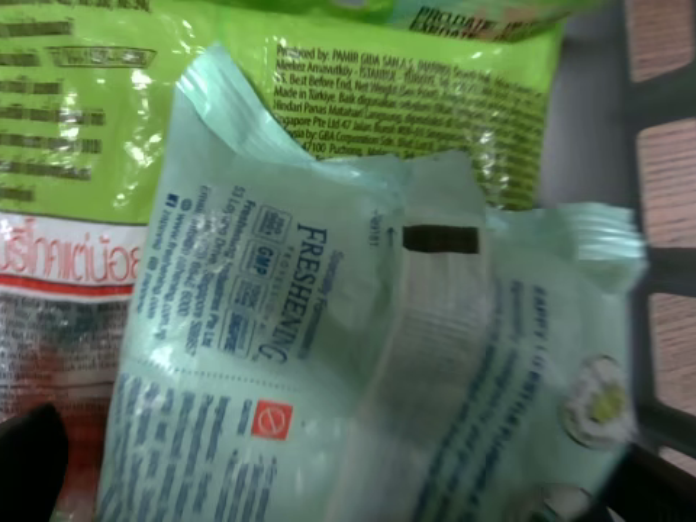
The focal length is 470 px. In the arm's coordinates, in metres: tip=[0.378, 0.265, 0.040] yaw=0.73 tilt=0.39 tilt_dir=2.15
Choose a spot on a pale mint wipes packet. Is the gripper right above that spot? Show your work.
Pale mint wipes packet: pixel (355, 383)
Going straight down, the gripper lands at: (296, 428)
Error right in the image ≈ 0.008 m
Error up in the image ≈ 0.017 m
Image right, in the arm's axes = (cos(yaw), sin(yaw)) = (cos(0.73), sin(0.73)) = (0.745, 0.667)
Image up, in the arm's axes = (-sin(yaw), cos(yaw)) = (-0.667, 0.745)
Move = error right × image right + error up × image up = 0.008 × (0.745, 0.667) + 0.017 × (-0.667, 0.745) = (-0.005, 0.018) m
Target = tip + move = (0.378, 0.265) + (-0.005, 0.018) = (0.373, 0.283) m
Length of the move = √((-0.005)² + 0.018²) = 0.019 m
Lined up (within 0.02 m)? 0.019 < 0.02, so yes
